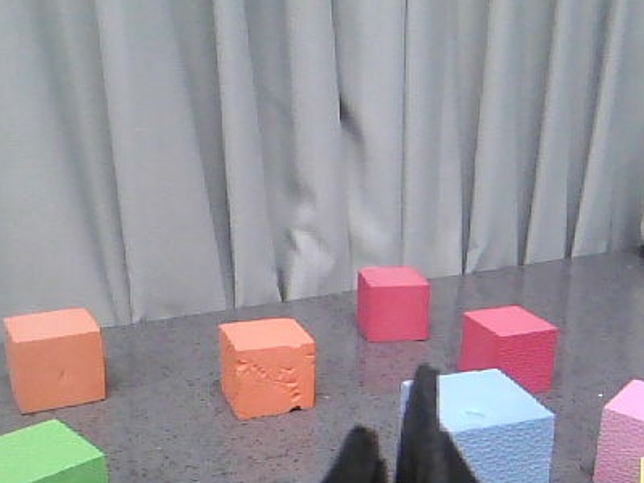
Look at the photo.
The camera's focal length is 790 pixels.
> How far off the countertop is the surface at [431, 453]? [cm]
24.5 centimetres
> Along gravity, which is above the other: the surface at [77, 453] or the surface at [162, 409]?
the surface at [77, 453]
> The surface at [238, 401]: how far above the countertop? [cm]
1.6 centimetres
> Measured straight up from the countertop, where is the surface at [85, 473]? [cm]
5.5 centimetres
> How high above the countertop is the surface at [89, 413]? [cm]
0.0 centimetres
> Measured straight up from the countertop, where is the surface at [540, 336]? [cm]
5.3 centimetres
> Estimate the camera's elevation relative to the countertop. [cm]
29.9 centimetres
